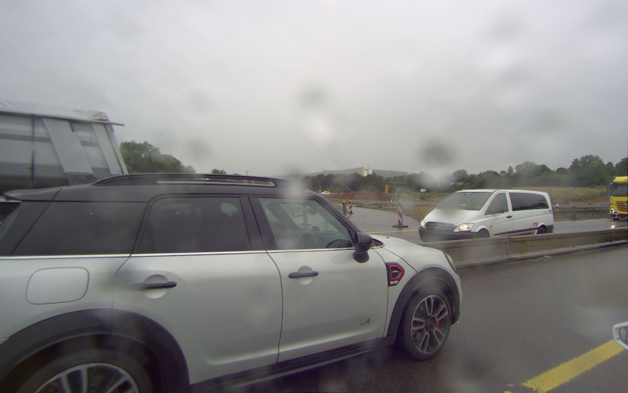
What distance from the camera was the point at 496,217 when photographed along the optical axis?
9.65m

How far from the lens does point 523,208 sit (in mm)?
10478

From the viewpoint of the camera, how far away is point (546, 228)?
36.8ft

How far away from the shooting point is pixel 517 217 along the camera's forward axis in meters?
10.3

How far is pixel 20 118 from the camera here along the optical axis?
6.46 meters

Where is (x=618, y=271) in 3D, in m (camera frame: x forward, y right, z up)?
(6.89, 6.46, -1.50)

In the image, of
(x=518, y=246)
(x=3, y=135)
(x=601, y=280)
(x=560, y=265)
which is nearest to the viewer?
(x=601, y=280)

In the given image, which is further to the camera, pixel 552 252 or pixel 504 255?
pixel 552 252

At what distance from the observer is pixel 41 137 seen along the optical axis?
6.61 metres

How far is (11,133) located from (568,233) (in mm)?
14578

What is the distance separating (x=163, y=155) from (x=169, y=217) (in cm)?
632

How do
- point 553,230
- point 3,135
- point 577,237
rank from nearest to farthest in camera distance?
point 3,135
point 553,230
point 577,237

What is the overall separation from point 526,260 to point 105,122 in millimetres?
10826

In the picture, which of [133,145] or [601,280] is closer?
[601,280]

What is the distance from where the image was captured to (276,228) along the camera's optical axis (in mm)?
2513

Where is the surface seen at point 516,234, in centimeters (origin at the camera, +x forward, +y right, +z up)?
(833, 517, -88)

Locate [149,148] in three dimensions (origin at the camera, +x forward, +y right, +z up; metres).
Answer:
(7.62, -3.95, 1.15)

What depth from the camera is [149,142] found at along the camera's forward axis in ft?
24.9

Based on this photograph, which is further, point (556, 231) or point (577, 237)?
point (577, 237)

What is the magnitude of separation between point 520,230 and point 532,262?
283 centimetres

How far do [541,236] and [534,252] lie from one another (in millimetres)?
919

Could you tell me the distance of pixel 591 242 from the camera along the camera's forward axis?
1055cm

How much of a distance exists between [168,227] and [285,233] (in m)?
0.80
